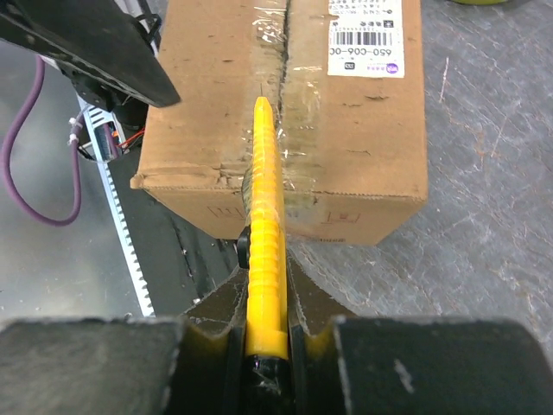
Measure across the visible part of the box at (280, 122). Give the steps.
Real size ≈ 18.4 cm
Opposite edges: (147, 122), (423, 122)
Apparent size = 423 - 147 = 276 px
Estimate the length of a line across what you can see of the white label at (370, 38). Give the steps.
Real size ≈ 5.0 cm
Opposite edges: (329, 38), (403, 38)
Apparent size = 403 - 329 = 74 px
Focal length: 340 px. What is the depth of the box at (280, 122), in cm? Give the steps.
Distance from the camera = focal length · real size / apparent size = 340 · 18.4 / 276 = 22.7 cm
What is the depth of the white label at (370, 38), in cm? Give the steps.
Distance from the camera = focal length · real size / apparent size = 340 · 5.0 / 74 = 23.0 cm
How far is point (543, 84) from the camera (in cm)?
40.8
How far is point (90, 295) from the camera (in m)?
0.397
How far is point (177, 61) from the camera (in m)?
0.243
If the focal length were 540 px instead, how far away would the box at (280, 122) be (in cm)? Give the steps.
Distance from the camera = focal length · real size / apparent size = 540 · 18.4 / 276 = 36.0 cm
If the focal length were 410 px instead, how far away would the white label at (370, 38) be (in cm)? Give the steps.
Distance from the camera = focal length · real size / apparent size = 410 · 5.0 / 74 = 27.7 cm
